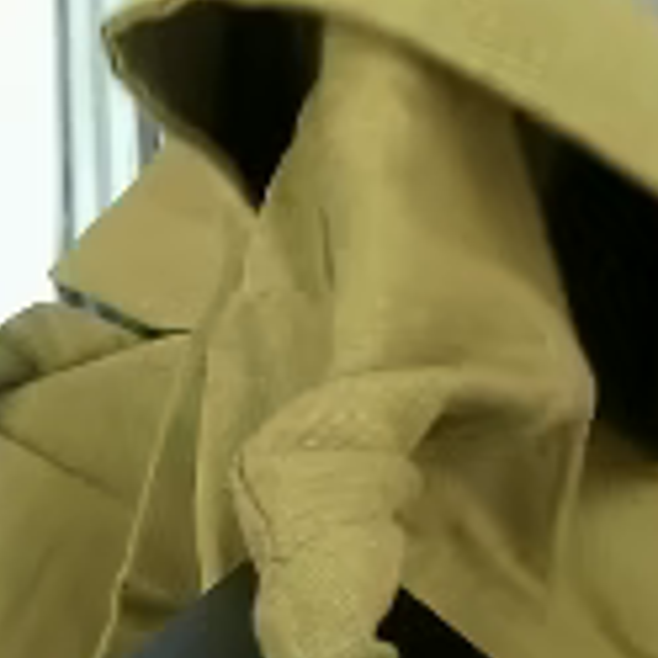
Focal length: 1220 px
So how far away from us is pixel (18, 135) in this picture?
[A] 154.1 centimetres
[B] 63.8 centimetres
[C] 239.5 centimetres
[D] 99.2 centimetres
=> [B] 63.8 centimetres
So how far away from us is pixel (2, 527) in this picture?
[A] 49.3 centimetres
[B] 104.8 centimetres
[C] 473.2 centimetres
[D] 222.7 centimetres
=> [A] 49.3 centimetres
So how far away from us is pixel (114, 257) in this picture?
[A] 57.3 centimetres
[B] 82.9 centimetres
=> [A] 57.3 centimetres
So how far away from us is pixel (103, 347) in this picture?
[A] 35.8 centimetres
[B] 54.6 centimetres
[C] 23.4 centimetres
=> [B] 54.6 centimetres
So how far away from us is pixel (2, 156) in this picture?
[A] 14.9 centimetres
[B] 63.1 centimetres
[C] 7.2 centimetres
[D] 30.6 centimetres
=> [B] 63.1 centimetres
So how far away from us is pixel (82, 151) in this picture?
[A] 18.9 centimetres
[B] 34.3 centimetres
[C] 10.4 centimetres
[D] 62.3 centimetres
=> [D] 62.3 centimetres
